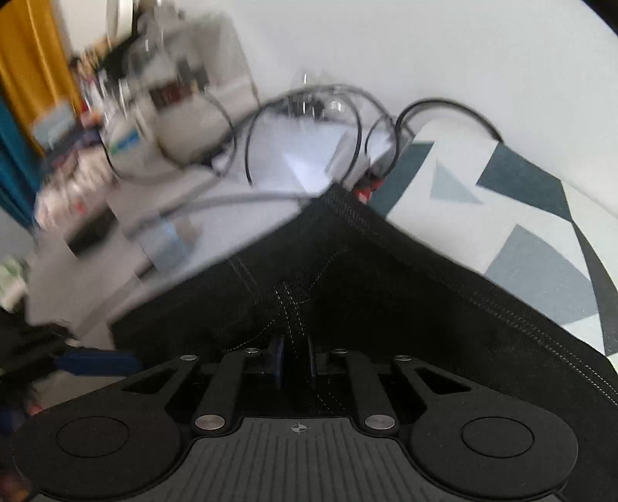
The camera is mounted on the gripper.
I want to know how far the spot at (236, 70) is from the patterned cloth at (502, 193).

0.476 m

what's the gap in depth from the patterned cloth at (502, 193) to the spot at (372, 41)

0.034 m

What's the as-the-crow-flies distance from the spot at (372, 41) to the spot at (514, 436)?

0.373 m

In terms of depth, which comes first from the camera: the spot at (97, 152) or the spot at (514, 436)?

the spot at (514, 436)

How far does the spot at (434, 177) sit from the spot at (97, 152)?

0.780 m

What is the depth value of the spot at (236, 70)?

0.433 m

